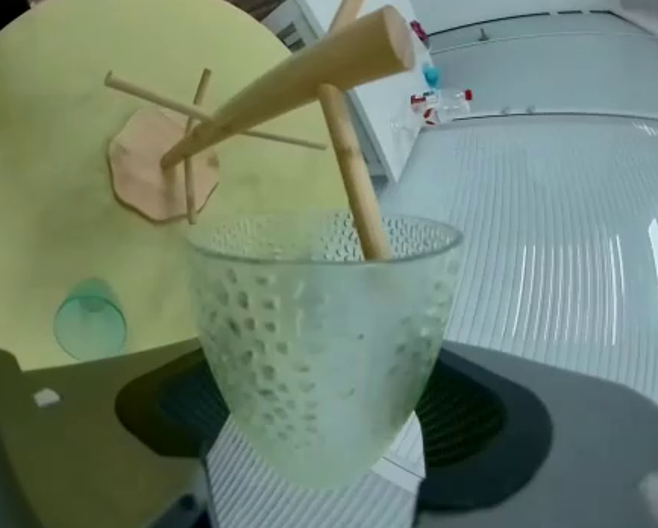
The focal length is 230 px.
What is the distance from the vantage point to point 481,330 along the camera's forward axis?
408 millimetres

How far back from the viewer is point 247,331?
55 mm

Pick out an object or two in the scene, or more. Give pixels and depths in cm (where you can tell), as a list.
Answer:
- clear dimpled glass cup (317, 336)
- wooden mug tree (246, 113): 10.7 cm
- green cup (91, 316)
- round yellow table (12, 116)

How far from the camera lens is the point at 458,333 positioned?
428 mm

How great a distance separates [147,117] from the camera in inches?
7.98

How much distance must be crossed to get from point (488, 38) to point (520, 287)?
1.934m

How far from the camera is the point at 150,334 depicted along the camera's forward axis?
294mm

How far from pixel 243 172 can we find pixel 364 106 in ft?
1.235

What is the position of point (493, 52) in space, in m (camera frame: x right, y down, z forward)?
(1.035, -1.251, 0.846)

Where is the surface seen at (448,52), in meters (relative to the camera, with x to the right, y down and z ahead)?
(0.883, -1.493, 1.108)

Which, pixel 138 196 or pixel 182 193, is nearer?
pixel 138 196

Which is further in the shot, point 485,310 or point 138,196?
point 485,310

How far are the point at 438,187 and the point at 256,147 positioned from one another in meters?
0.543

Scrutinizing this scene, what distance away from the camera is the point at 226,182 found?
0.321 m

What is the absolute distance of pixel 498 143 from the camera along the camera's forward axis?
22.84 inches

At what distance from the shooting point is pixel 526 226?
43.8cm

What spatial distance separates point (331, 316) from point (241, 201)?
35.1 cm
